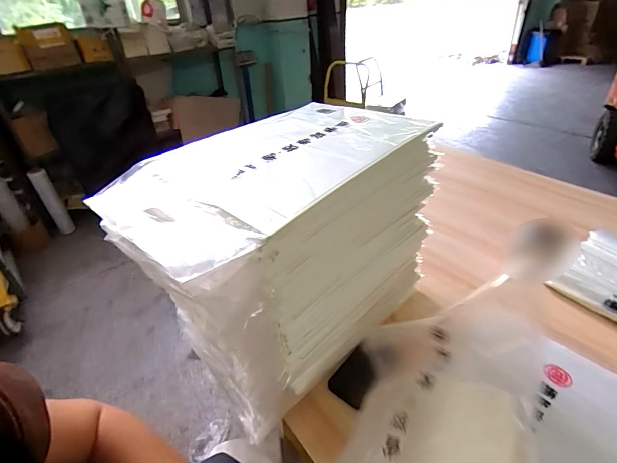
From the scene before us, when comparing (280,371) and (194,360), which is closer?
(280,371)

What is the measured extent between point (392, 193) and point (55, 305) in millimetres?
2233

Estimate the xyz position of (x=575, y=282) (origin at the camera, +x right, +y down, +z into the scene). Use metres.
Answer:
(0.571, 0.108, 0.730)

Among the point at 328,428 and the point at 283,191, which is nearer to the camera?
the point at 283,191

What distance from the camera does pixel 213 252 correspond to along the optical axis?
316 mm

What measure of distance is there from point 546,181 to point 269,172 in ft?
3.76

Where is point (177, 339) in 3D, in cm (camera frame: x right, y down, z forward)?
(-65.0, 53.4, 169.2)

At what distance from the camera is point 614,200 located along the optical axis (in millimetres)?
1054

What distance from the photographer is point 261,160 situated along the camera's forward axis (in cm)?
46.9

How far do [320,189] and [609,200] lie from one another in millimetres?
1134

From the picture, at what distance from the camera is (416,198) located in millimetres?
613

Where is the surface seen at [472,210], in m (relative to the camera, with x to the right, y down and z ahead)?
(0.540, -0.069, 1.124)

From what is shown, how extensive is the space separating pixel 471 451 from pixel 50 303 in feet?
7.74

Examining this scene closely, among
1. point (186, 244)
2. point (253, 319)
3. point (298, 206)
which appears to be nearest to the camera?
point (186, 244)

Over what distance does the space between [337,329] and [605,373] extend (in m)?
0.49

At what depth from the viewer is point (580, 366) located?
2.054 ft

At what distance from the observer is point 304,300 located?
483 millimetres

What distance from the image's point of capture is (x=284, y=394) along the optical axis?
0.55 meters

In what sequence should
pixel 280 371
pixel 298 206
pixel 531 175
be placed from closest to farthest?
1. pixel 298 206
2. pixel 280 371
3. pixel 531 175

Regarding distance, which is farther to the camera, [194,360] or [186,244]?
[194,360]

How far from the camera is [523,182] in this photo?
47.45 inches

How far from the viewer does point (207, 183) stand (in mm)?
437

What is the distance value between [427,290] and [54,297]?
86.03 inches
